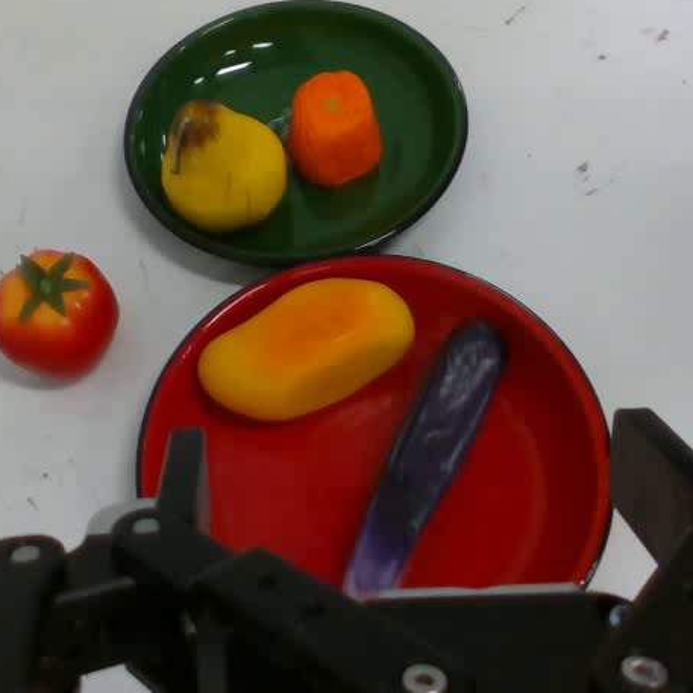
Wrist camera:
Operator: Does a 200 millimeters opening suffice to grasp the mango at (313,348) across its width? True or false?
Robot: true
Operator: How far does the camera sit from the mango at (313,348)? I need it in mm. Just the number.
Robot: 489
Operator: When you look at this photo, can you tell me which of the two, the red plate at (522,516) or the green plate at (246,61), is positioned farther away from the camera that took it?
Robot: green plate
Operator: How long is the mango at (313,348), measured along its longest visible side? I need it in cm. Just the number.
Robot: 11.3
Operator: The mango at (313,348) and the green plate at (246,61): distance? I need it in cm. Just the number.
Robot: 27.3
